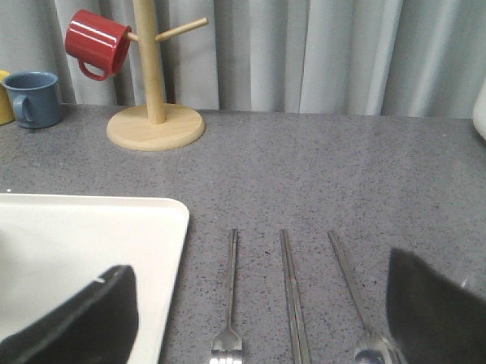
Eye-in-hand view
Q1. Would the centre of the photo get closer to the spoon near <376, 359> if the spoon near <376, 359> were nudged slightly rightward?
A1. no

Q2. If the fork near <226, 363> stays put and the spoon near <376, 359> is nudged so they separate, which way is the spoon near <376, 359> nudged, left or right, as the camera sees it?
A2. right

